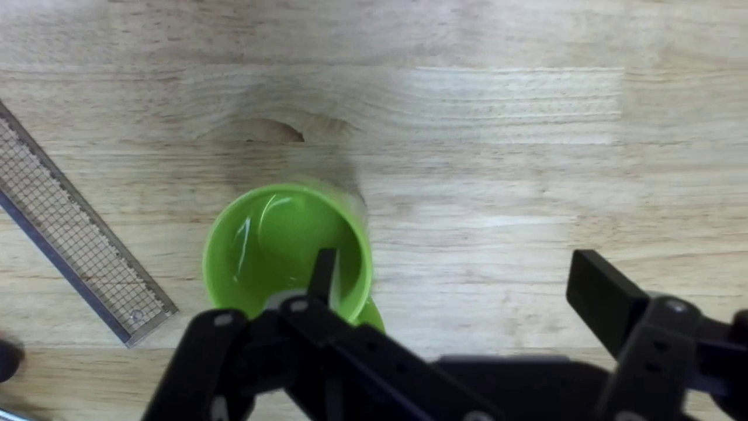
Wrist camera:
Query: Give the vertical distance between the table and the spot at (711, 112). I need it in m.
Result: 0.000m.
